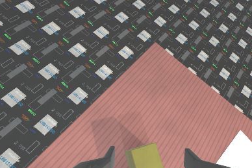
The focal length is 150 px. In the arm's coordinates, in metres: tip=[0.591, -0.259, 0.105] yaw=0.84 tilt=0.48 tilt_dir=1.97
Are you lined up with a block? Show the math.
Block: at (145, 163)
Going straight down, the gripper lands at: (124, 155)
Offset right in the picture ≈ 0.028 m
Offset up in the picture ≈ -0.011 m
Picture right, in the arm's axes = (cos(yaw), sin(yaw)) = (cos(0.84), sin(0.84)) = (0.667, 0.745)
Picture up, in the arm's axes = (-sin(yaw), cos(yaw)) = (-0.745, 0.667)
Move = offset right × picture right + offset up × picture up = 0.028 × (0.667, 0.745) + (-0.011) × (-0.745, 0.667) = (0.027, 0.014) m
Target = tip + move = (0.591, -0.259) + (0.027, 0.014) = (0.618, -0.245) m
Length of the move = √(0.027² + 0.014²) = 0.030 m
Lined up (within 0.02 m)? 0.030 ≥ 0.02, so no
